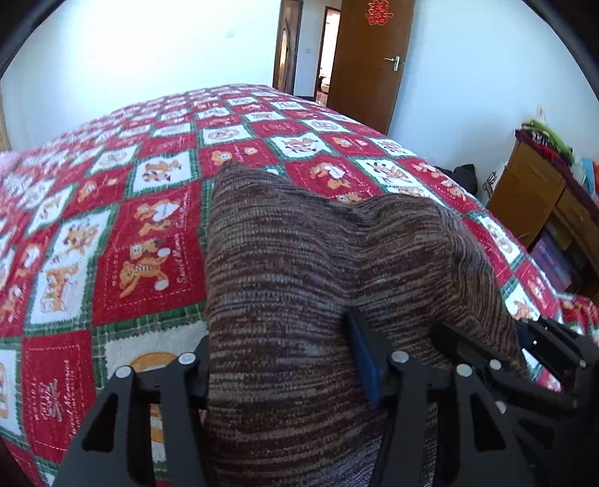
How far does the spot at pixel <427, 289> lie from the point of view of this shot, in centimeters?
12.0 centimeters
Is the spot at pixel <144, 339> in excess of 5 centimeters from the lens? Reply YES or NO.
YES
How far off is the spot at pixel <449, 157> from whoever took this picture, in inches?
55.1 inches
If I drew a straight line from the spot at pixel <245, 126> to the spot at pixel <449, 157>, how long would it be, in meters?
1.779 meters
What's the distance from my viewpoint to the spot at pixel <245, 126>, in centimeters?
36.2 centimeters
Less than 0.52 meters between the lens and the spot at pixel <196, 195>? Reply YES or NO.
YES
